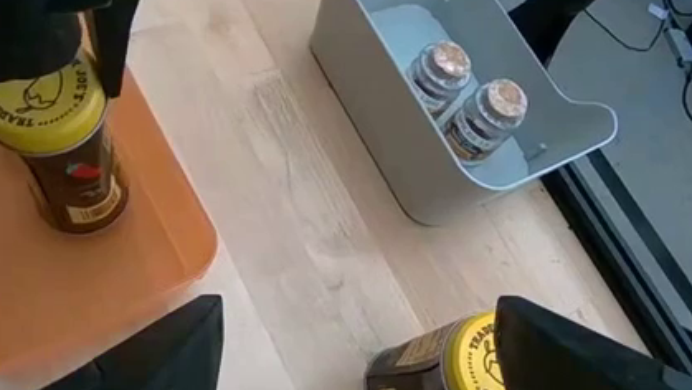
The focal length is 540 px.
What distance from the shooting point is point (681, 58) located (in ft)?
6.90

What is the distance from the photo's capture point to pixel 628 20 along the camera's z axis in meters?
2.10

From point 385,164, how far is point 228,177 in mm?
108

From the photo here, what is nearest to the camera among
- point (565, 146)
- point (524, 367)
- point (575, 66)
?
point (524, 367)

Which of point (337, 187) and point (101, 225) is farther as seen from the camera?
point (337, 187)

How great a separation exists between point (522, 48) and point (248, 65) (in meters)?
0.20

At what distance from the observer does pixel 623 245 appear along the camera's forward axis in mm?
414

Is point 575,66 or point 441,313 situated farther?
point 575,66

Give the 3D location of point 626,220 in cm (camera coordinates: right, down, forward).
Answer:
(83.5, 7.8, 165.0)

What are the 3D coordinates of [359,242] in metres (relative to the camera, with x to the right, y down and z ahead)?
(0.008, 0.032, 0.357)

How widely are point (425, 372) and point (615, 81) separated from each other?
6.363 ft

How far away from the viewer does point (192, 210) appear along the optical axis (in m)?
0.33

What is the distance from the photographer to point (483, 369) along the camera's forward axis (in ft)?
0.75

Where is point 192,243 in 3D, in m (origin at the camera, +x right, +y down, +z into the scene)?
(-0.093, 0.030, 0.318)

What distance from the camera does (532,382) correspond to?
9.0cm

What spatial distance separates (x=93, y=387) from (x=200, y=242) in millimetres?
263

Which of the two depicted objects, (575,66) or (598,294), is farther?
(575,66)

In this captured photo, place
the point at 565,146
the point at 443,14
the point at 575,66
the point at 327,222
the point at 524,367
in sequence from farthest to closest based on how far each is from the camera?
the point at 575,66, the point at 443,14, the point at 565,146, the point at 327,222, the point at 524,367

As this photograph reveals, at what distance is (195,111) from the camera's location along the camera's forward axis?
356 mm

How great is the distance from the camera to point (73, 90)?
0.655 ft

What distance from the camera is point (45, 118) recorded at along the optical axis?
193 mm

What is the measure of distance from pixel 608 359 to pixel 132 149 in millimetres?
310

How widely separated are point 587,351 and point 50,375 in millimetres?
273
